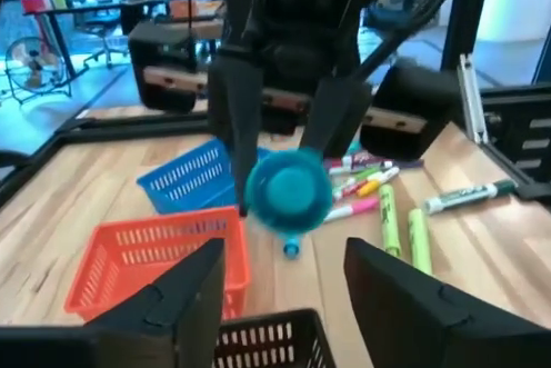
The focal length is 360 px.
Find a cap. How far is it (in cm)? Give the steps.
Position in the image: (288, 188)
Edges: (249, 208), (328, 176)
Span in the image = sqrt((328 - 249)^2 + (208 - 176)^2) = 85 px
Physical span ≈ 3.1 cm
Distance from the camera = focal length * physical span / span in the image = 360 * 3.1 / 85 = 13.1 cm
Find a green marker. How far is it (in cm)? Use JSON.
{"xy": [416, 217], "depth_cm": 39.9}
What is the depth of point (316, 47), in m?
0.200
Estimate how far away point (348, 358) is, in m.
0.288
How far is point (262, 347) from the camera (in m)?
0.271
